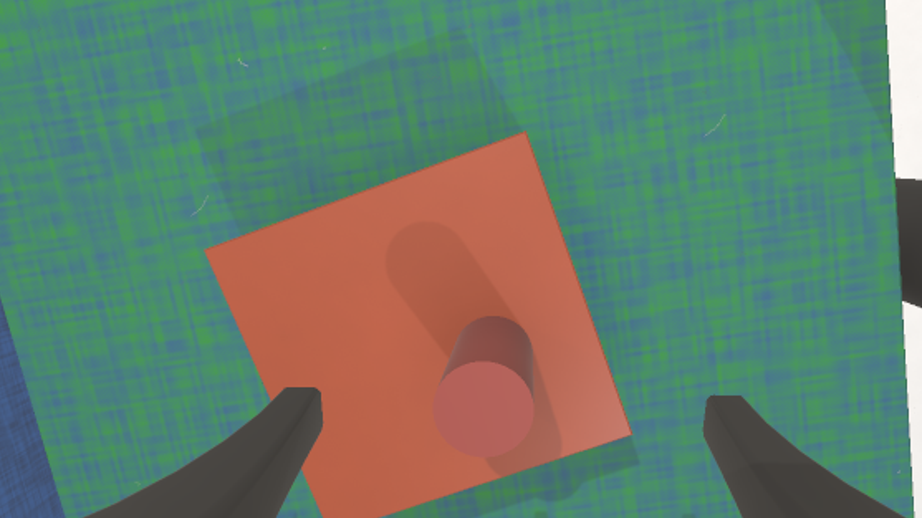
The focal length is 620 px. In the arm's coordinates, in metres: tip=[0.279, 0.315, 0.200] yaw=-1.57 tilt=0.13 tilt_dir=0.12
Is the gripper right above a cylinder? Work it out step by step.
Cylinder: at (487, 389)
Where the gripper would land: (522, 265)
Error right in the picture ~ -0.012 m
Error up in the picture ~ -0.035 m
Picture right, in the arm's axes = (cos(yaw), sin(yaw)) = (cos(-1.57), sin(-1.57)) = (0.001, -1.000)
Picture up, in the arm's axes = (-sin(yaw), cos(yaw)) = (1.000, 0.001)
Move = error right * picture right + error up * picture up = -0.012 * (0.001, -1.000) + (-0.035) * (1.000, 0.001) = (-0.035, 0.012) m
Goal = tip + move = (0.279, 0.315) + (-0.035, 0.012) = (0.244, 0.327) m
Distance to move = sqrt((-0.035)**2 + 0.012**2) = 0.037 m
Lined up (within 0.02 m)? 0.037 >= 0.02, so no
